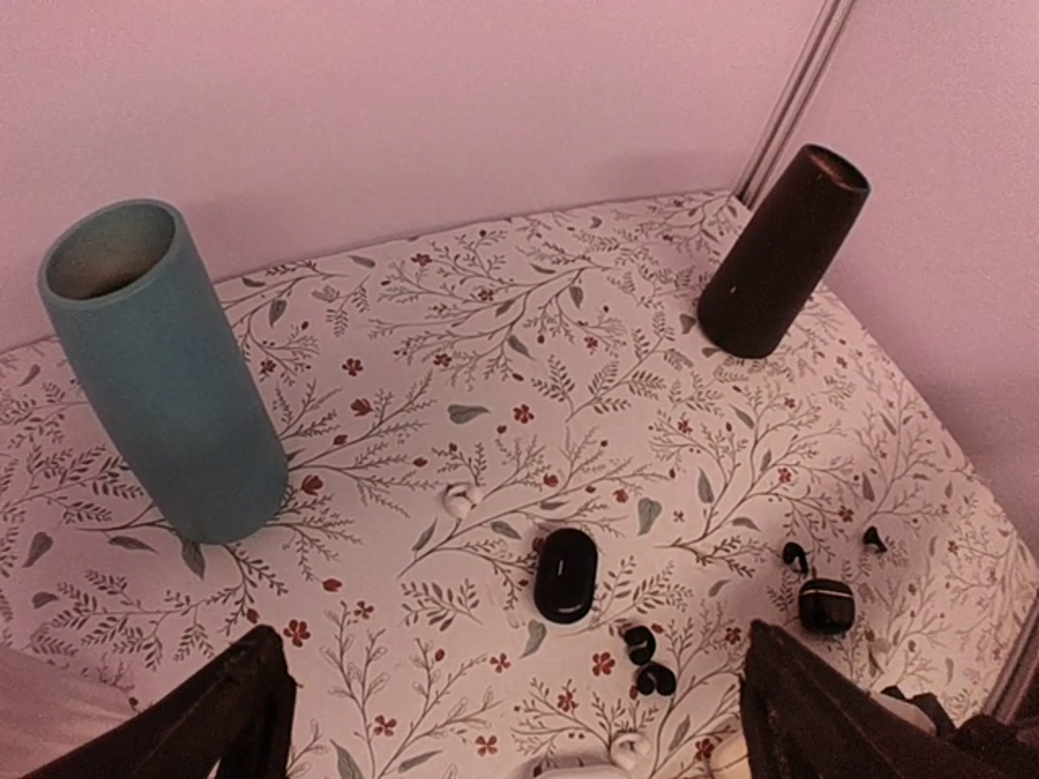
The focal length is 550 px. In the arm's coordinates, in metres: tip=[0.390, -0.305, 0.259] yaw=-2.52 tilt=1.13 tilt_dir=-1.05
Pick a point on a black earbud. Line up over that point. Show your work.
Black earbud: pixel (655, 677)
Spot straight below the gripper: (429, 723)
Gap right in the picture ≈ 0.146 m
Gap up in the picture ≈ 0.031 m
Picture right, in the arm's axes = (cos(yaw), sin(yaw)) = (cos(-2.52), sin(-2.52)) = (-0.813, -0.582)
Picture up, in the arm's axes = (-sin(yaw), cos(yaw)) = (0.582, -0.813)
Move = gap right * picture right + gap up * picture up = 0.146 * (-0.813, -0.582) + 0.031 * (0.582, -0.813) = (-0.101, -0.110) m
Goal = tip + move = (0.390, -0.305) + (-0.101, -0.110) = (0.289, -0.415) m
Distance to move = sqrt((-0.101)^2 + (-0.110)^2) = 0.149 m
Lined up to begin with (within 0.02 m)? 0.149 >= 0.02, so no
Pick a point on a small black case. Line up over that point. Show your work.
Small black case: pixel (564, 583)
Spot straight below the gripper: (429, 723)
Gap right in the picture ≈ 0.079 m
Gap up in the picture ≈ 0.092 m
Picture right, in the arm's axes = (cos(yaw), sin(yaw)) = (cos(-2.52), sin(-2.52)) = (-0.813, -0.582)
Picture up, in the arm's axes = (-sin(yaw), cos(yaw)) = (0.582, -0.813)
Move = gap right * picture right + gap up * picture up = 0.079 * (-0.813, -0.582) + 0.092 * (0.582, -0.813) = (-0.011, -0.121) m
Goal = tip + move = (0.390, -0.305) + (-0.011, -0.121) = (0.379, -0.426) m
Distance to move = sqrt((-0.011)^2 + (-0.121)^2) = 0.121 m
Lined up to begin with (within 0.02 m)? 0.121 >= 0.02, so no
